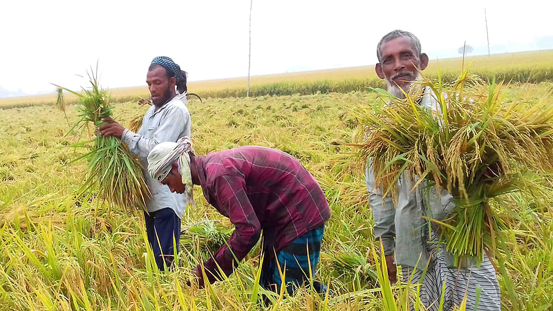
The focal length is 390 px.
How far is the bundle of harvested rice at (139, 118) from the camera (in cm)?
311.3
